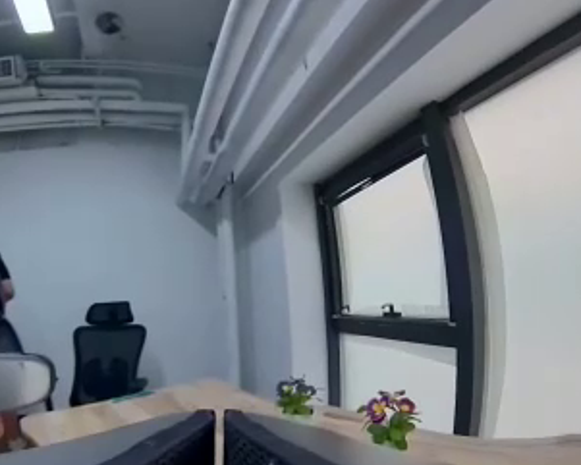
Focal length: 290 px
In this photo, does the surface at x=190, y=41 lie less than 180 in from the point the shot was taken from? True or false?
True
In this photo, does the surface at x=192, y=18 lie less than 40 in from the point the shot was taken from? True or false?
False
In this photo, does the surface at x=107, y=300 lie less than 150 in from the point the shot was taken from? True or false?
True
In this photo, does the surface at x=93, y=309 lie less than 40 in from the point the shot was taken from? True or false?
False
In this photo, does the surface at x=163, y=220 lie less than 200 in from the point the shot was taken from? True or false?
True
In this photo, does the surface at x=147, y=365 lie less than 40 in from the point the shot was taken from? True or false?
False
